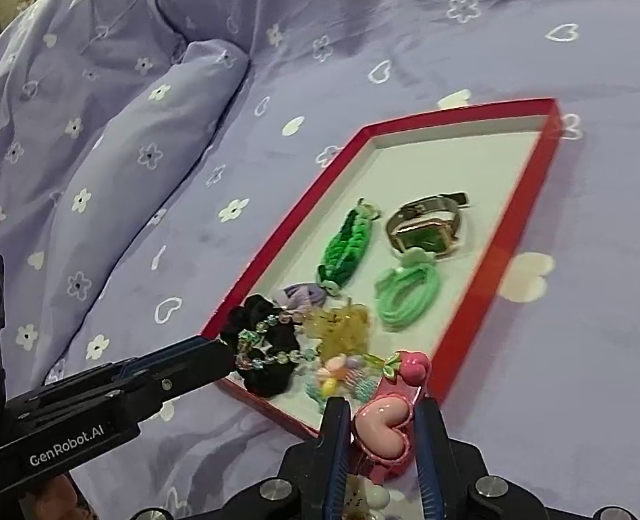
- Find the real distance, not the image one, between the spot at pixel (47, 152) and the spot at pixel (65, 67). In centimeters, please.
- 20.6 cm
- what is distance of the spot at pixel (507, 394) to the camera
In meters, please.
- 0.168 m
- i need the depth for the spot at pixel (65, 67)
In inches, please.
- 28.2 in
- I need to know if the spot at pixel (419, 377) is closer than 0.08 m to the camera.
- No
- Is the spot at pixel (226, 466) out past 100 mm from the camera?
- Yes
